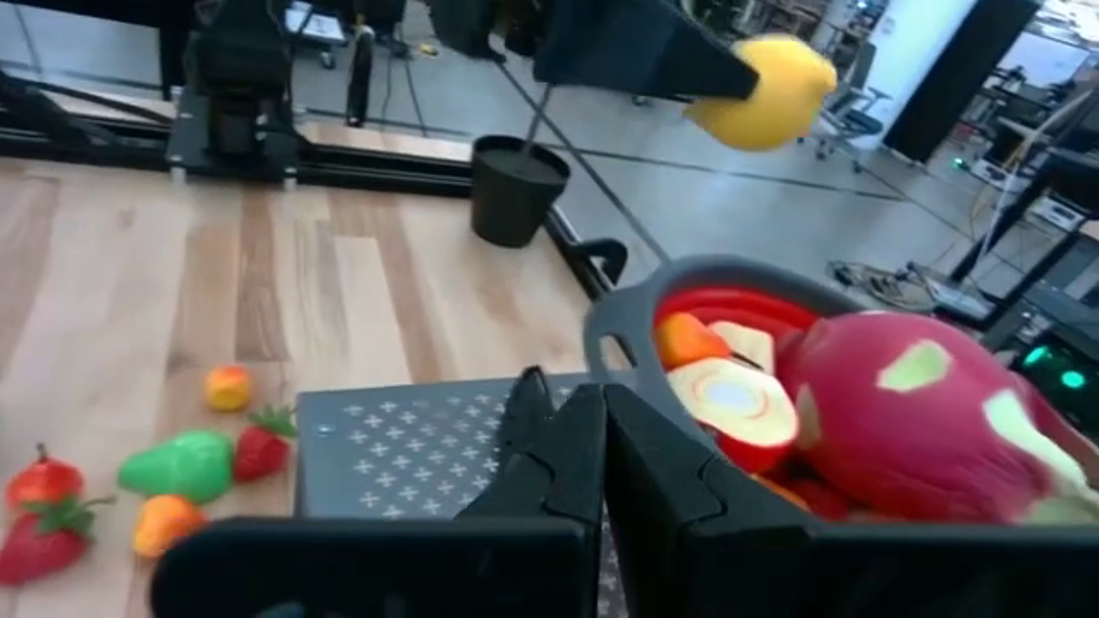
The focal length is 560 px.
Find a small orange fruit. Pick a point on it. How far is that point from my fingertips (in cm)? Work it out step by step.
Where the fingertips would meet: pixel (603, 406), depth ~ 10.9 cm
Small orange fruit: pixel (227, 380), depth ~ 38.2 cm
Ahead = object depth - fingertip depth = 38.2 - 10.9 = 27.3 cm
Right of the fingertips ~ -23.3 cm
Down from the fingertips ~ 2.9 cm
Distance = sqrt(ahead**2 + right**2 + down**2) = sqrt(27.3**2 + (-23.3)**2 + 2.9**2) = 36.0 cm
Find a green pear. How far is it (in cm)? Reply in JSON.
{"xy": [184, 469], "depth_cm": 33.2}
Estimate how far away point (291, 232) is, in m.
0.575
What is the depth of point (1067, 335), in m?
2.112
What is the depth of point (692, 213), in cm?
337.6
